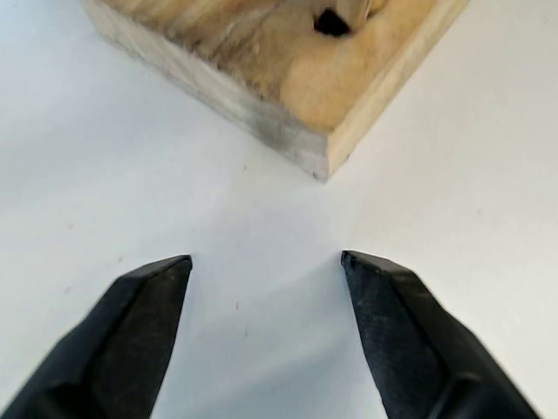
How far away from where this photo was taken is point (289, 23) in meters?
0.101

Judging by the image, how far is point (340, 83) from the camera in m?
0.091

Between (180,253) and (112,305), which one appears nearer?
(112,305)

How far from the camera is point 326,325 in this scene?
9.4 centimetres

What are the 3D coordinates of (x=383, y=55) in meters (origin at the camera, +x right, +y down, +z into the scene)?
(0.037, -0.061, 0.092)

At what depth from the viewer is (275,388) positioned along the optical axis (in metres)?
0.089

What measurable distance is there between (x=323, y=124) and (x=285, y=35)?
4.1cm

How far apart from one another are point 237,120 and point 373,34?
6.1 cm

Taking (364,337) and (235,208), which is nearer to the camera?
(364,337)

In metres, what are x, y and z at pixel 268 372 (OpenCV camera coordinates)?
(-0.002, 0.048, 0.091)

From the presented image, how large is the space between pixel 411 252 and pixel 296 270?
0.044 meters

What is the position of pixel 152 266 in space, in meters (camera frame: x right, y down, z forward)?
(-0.038, 0.011, 0.082)

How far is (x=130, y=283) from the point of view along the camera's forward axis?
0.070m

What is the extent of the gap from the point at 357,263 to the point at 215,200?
0.062 metres

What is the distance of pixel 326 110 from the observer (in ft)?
0.291

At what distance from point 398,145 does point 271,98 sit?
0.057 meters

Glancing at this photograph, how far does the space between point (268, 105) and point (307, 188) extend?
0.035m

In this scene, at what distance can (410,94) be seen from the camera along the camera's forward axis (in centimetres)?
11.7

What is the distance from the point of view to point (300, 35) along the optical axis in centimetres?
9.8

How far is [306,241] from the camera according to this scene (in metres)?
0.104

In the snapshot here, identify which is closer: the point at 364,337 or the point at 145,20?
the point at 364,337
